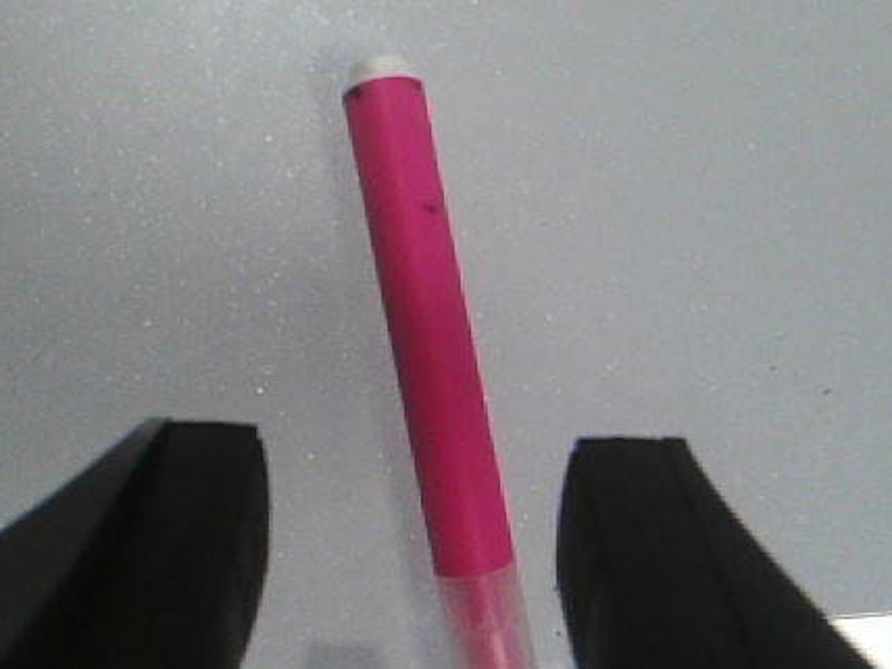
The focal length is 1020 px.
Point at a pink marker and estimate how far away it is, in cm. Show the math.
Location: (382, 103)
Opposite edges: (408, 434), (486, 419)
Apparent span = sqrt((486 - 408)^2 + (434 - 419)^2) = 79 px
Real span ≈ 1.5 cm
Distance from the camera = focal length * real span / apparent span = 1020 * 1.5 / 79 = 19.4 cm
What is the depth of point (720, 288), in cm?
20.3
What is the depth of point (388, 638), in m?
0.194
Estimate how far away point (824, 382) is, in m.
0.202
